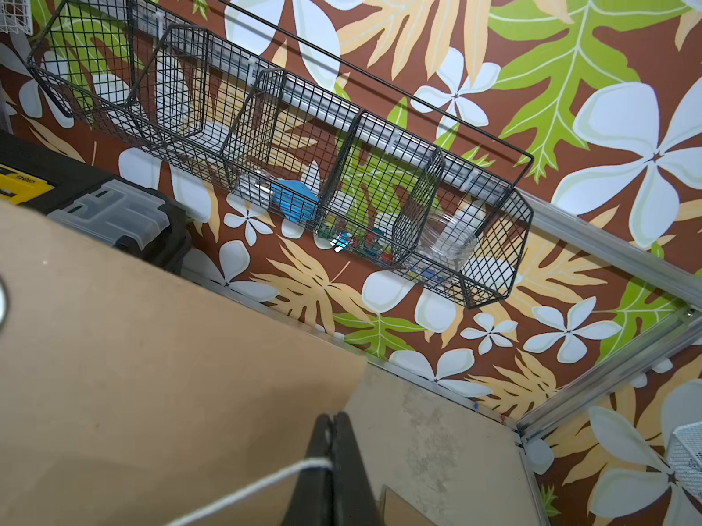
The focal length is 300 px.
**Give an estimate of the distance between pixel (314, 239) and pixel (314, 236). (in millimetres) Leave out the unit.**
6

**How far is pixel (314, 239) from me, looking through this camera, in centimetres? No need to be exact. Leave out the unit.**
54

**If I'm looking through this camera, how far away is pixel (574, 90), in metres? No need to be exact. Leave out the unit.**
0.38

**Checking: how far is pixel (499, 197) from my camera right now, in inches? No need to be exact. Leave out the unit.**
17

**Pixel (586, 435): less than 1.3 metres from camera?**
yes

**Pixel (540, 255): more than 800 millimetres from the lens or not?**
no

